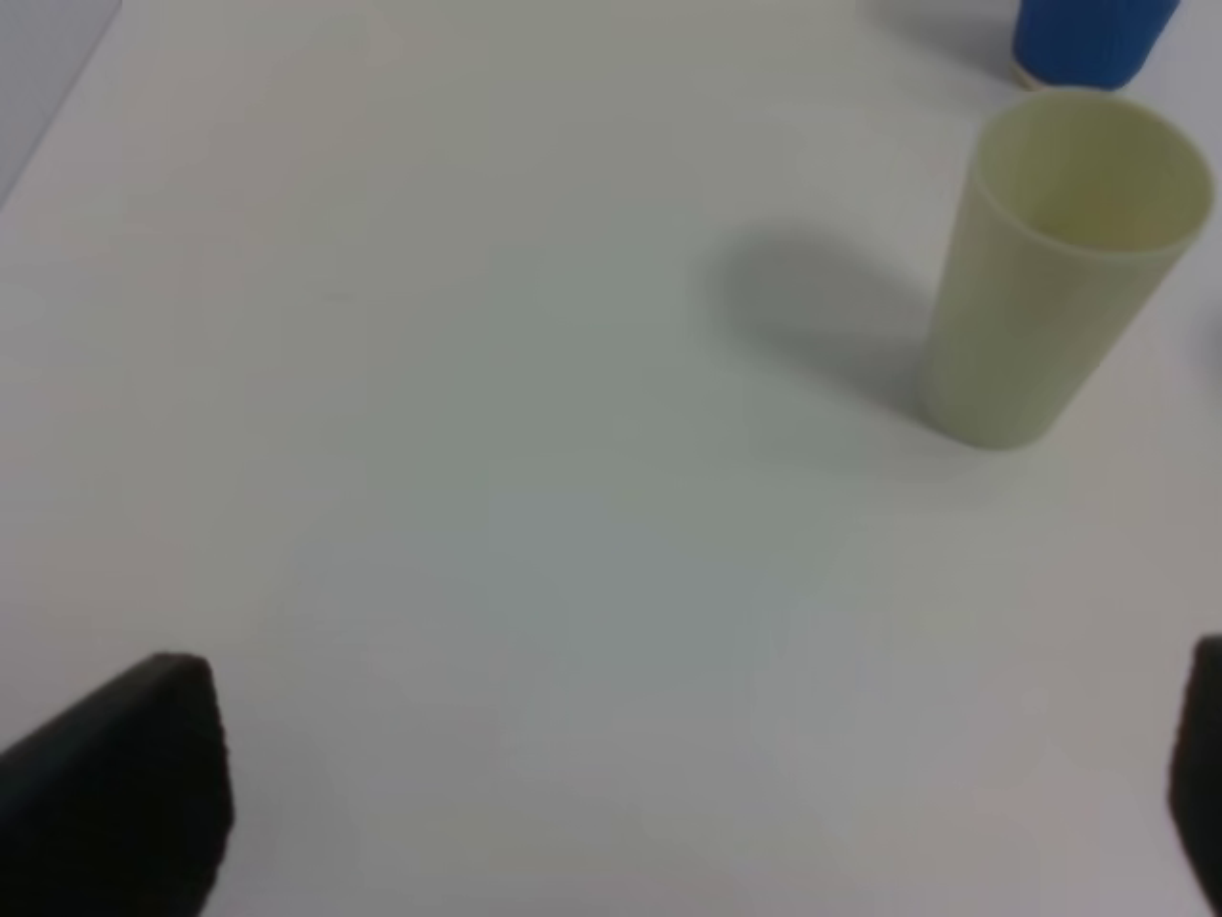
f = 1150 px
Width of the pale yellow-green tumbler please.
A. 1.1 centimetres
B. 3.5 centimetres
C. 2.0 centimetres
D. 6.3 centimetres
D

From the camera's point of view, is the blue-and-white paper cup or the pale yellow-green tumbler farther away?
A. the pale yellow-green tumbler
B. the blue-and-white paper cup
B

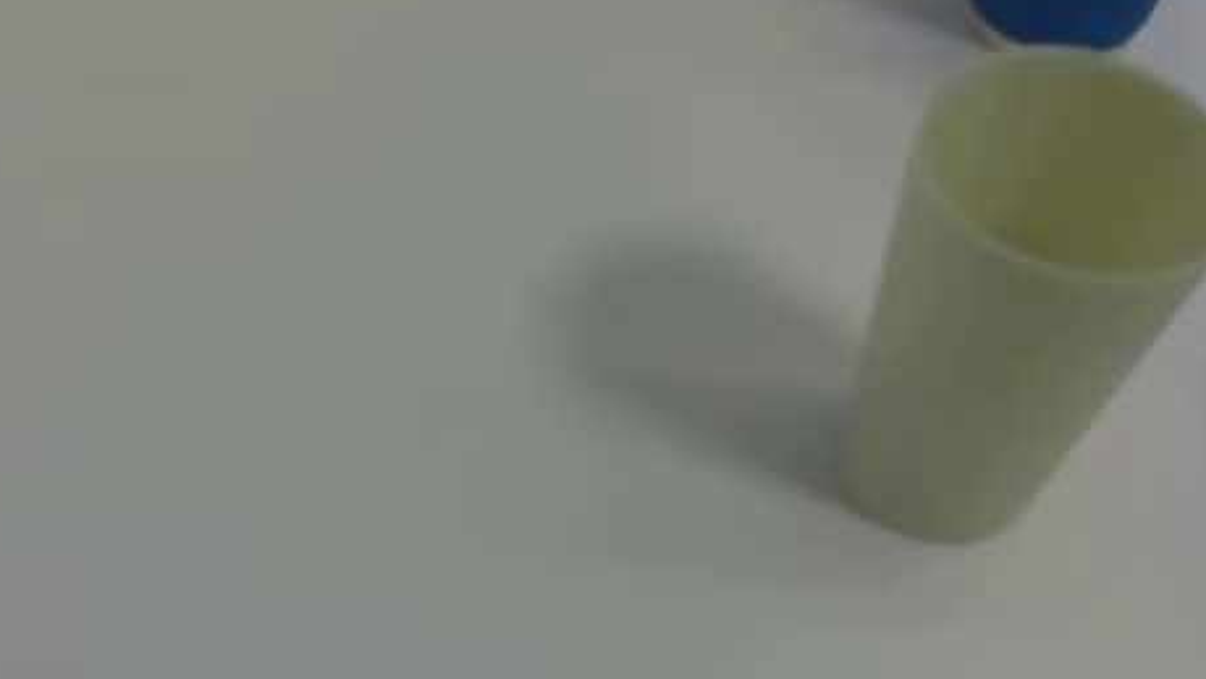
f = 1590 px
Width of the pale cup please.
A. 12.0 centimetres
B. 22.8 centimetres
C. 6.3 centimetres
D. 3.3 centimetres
C

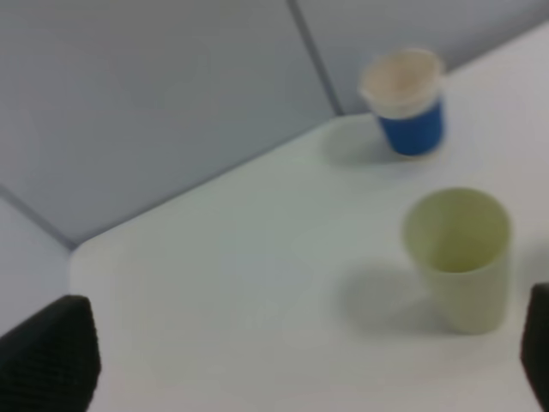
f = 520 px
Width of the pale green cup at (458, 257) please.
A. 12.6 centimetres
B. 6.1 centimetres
B

